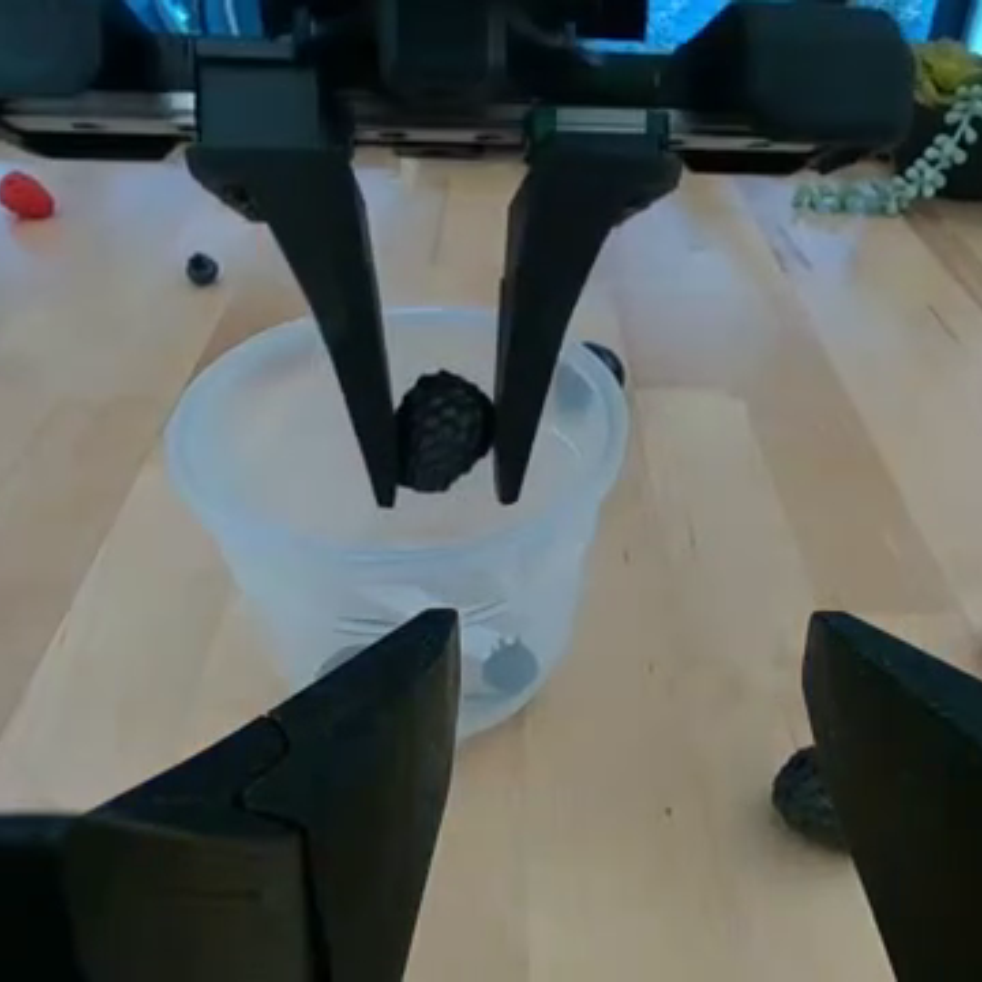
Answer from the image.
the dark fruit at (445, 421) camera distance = 19 cm
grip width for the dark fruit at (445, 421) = 2 cm
